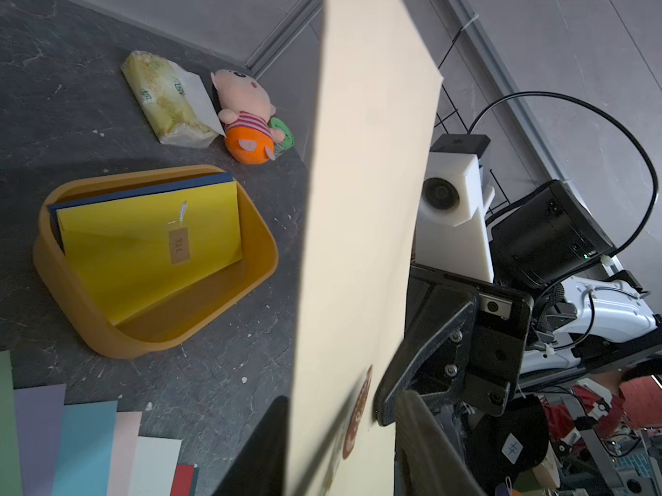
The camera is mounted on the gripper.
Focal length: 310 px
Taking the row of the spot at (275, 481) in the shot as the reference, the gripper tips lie above it.
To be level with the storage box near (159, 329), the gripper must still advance 18.6 centimeters.
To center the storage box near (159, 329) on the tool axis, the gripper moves 19.3 centimeters to the left and 13.5 centimeters down.
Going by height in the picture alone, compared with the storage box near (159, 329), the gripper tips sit lower.
